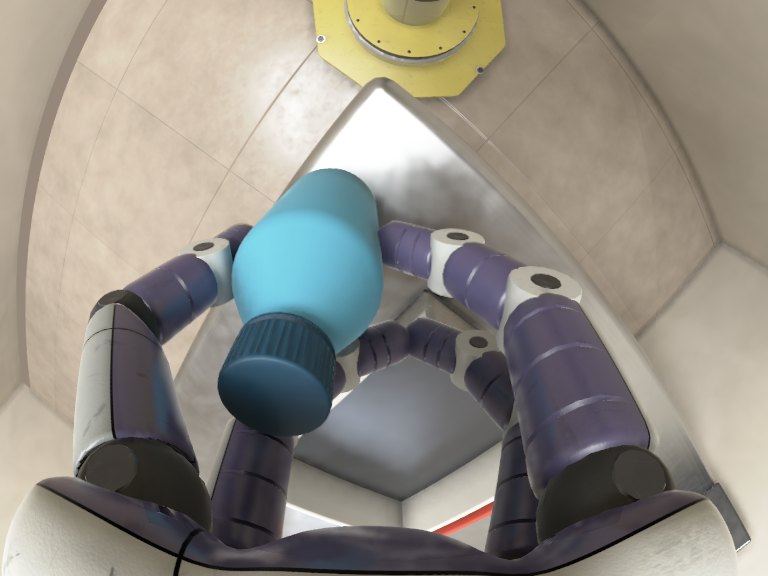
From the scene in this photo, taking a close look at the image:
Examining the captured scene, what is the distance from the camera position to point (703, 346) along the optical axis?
103.2 cm

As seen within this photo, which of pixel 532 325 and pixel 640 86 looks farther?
pixel 640 86

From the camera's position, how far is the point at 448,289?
15.1cm

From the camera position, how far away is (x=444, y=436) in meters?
0.371

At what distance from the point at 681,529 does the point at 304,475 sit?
422mm

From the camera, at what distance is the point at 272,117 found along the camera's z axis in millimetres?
965

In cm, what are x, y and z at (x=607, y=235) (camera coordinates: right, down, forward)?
(87.3, -20.5, 115.3)

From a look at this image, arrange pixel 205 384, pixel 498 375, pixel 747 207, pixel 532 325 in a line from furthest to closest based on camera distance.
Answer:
pixel 747 207, pixel 205 384, pixel 498 375, pixel 532 325

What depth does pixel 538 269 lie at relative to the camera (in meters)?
0.124

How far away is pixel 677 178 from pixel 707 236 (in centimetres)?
40.8

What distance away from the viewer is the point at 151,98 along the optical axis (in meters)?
0.895

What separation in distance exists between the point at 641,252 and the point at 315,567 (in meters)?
1.602

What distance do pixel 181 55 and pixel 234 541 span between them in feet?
4.274

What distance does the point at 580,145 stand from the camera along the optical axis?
3.285 ft

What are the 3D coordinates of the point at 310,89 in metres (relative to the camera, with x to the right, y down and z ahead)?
(-0.225, -0.608, 0.930)

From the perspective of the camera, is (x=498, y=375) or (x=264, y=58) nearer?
(x=498, y=375)

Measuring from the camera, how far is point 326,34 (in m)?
0.813

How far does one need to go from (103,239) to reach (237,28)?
99.9 cm

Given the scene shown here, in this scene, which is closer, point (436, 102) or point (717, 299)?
point (436, 102)

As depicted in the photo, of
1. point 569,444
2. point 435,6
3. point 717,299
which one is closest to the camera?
point 569,444

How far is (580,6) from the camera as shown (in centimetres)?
76.5

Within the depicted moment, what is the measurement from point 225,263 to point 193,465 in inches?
4.02

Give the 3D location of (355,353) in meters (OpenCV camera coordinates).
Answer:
(-0.015, 0.034, 0.178)
